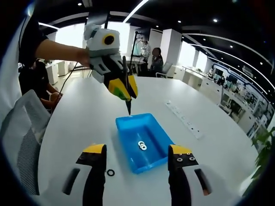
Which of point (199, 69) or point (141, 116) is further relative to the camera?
point (199, 69)

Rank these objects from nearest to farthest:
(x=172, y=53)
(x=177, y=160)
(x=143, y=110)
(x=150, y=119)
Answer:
(x=177, y=160)
(x=150, y=119)
(x=143, y=110)
(x=172, y=53)

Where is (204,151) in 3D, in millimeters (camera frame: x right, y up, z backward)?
(248, -170, -236)

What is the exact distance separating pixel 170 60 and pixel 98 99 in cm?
428.5

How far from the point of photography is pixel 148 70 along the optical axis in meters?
2.141

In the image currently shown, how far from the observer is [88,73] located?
3.004m

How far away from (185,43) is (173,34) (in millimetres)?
1345

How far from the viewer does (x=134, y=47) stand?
164.4 centimetres

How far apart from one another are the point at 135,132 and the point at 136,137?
0.065ft

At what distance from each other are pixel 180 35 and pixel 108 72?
488.1cm

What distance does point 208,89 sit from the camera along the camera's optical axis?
182.1cm

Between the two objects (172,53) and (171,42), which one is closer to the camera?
(171,42)

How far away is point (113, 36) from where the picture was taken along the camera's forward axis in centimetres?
14.6

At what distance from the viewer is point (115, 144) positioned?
0.797ft

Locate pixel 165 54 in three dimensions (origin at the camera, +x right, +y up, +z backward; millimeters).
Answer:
(1298, 2316, -3574)

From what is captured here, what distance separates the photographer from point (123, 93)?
0.154m

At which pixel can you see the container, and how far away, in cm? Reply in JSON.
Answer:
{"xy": [132, 131], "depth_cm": 29.2}

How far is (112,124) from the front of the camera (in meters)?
0.308
